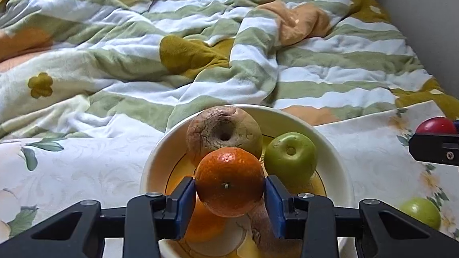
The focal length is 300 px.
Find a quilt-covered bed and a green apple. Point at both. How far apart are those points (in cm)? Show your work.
Quilt-covered bed: pixel (151, 28), depth ≈ 70.8 cm
Green apple: pixel (290, 159), depth ≈ 26.8 cm
Gap across the image ≈ 36.0 cm
Depth gap = 70.8 − 26.8 = 44.0 cm
Straight-line distance = √(gap across the image² + depth gap²) = √(36.0² + 44.0²) = 56.9 cm
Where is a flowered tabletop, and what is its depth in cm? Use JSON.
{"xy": [82, 169], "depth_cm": 29.9}
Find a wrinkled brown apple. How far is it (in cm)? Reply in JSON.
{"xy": [224, 131], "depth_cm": 27.0}
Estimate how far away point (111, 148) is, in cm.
32.7
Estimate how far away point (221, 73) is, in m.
0.602
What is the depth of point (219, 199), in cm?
13.8
